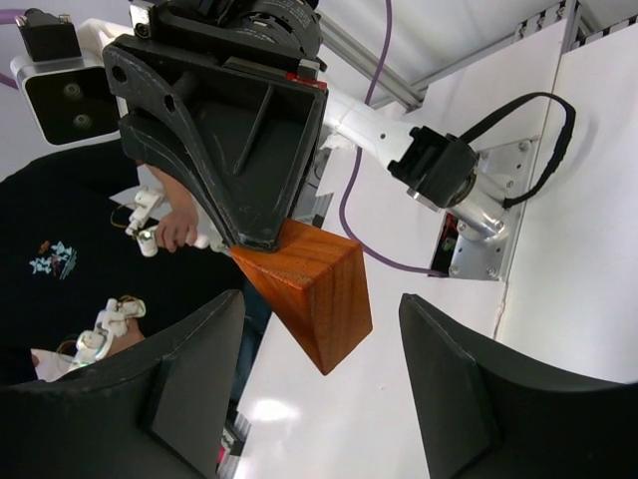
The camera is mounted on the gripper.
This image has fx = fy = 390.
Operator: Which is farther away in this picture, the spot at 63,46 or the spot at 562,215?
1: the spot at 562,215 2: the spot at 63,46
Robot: 1
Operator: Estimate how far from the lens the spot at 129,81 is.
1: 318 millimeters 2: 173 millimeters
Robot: 2
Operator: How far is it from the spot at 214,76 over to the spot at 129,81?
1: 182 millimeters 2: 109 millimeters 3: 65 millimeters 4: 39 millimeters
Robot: 4
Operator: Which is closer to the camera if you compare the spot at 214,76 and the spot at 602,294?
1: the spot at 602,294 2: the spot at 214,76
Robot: 2
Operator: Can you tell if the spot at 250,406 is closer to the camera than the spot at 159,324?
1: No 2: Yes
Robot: 2
